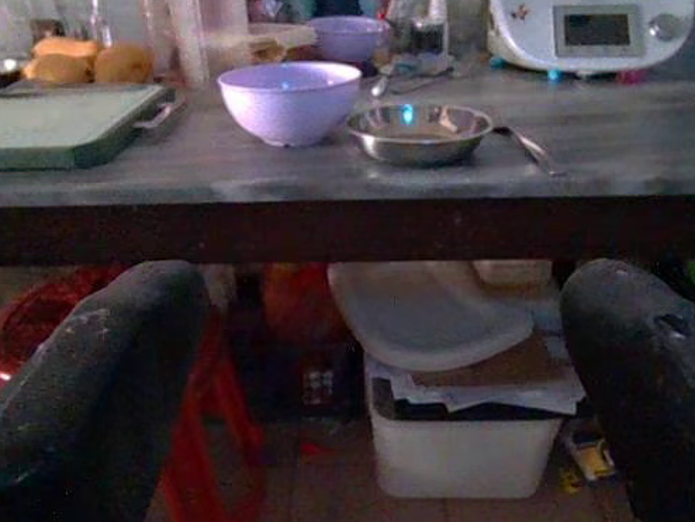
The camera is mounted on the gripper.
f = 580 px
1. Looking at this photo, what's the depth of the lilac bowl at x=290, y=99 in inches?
The photo places the lilac bowl at x=290, y=99 at a depth of 19.6 in.
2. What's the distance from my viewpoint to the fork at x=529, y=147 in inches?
From the lens, the fork at x=529, y=147 is about 20.5 in away.
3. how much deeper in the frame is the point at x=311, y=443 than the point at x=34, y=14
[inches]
The depth gap between the point at x=34, y=14 and the farther point at x=311, y=443 is 7.4 in.
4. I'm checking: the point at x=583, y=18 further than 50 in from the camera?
no
